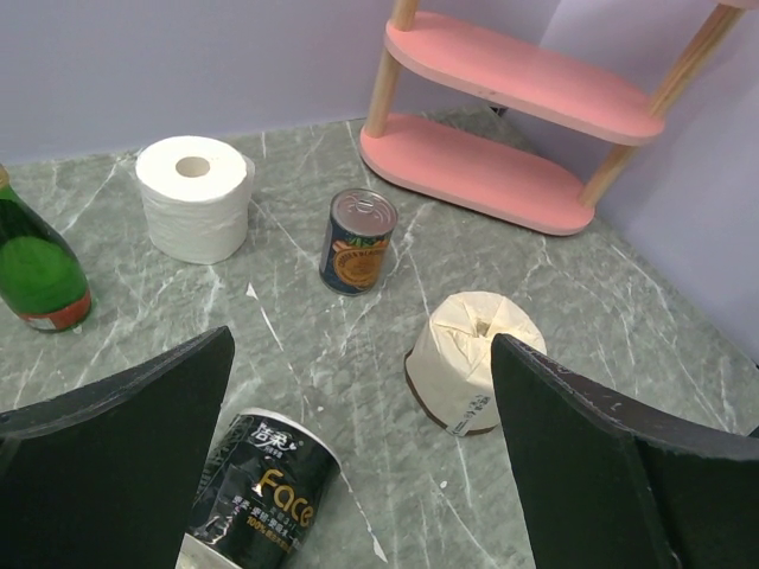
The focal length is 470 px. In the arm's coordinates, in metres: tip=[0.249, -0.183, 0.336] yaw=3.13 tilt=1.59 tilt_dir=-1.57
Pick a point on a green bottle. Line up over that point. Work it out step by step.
Green bottle: pixel (43, 281)
Spot straight below the gripper: (291, 524)
Offset right in the image ≈ -0.241 m
Offset up in the image ≈ 0.176 m
Image right, in the arm's axes = (cos(yaw), sin(yaw)) = (cos(3.13), sin(3.13)) = (-1.000, 0.012)
Image up, in the arm's axes = (-sin(yaw), cos(yaw)) = (-0.012, -1.000)
Move = offset right * image right + offset up * image up = -0.241 * (-1.000, 0.012) + 0.176 * (-0.012, -1.000) = (0.239, -0.179) m
Target = tip + move = (0.249, -0.183) + (0.239, -0.179) = (0.488, -0.362) m
Distance to move = sqrt(0.239^2 + (-0.179)^2) = 0.299 m
Lined up already (within 0.02 m)? 0.299 >= 0.02, so no
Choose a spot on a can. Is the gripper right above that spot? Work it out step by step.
Can: pixel (362, 222)
Spot straight below the gripper: (291, 524)
Offset right in the image ≈ 0.032 m
Offset up in the image ≈ 0.291 m
Image right, in the arm's axes = (cos(yaw), sin(yaw)) = (cos(3.13), sin(3.13)) = (-1.000, 0.012)
Image up, in the arm's axes = (-sin(yaw), cos(yaw)) = (-0.012, -1.000)
Move = offset right * image right + offset up * image up = 0.032 * (-1.000, 0.012) + 0.291 * (-0.012, -1.000) = (-0.035, -0.291) m
Target = tip + move = (0.249, -0.183) + (-0.035, -0.291) = (0.214, -0.474) m
Distance to move = sqrt((-0.035)^2 + (-0.291)^2) = 0.293 m
Lined up (within 0.02 m)? 0.293 >= 0.02, so no
